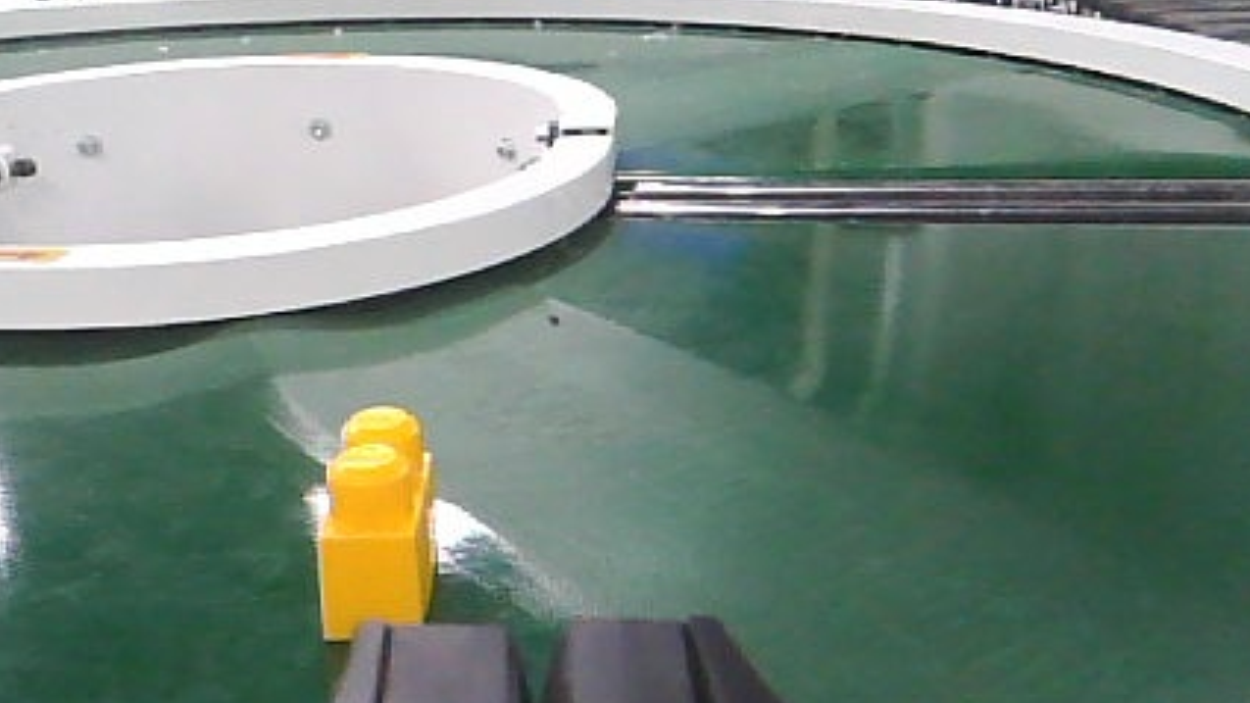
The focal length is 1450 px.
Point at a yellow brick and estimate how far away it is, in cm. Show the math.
Pixel: (377, 530)
Endpoints: (319, 525), (433, 525)
Apparent size = 433 - 319 = 114 px
Physical size ≈ 3.6 cm
Distance = focal length × physical size / apparent size = 1450 × 3.6 / 114 = 45.8 cm
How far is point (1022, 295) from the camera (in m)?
0.755
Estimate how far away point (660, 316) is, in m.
0.740
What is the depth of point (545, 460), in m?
0.579
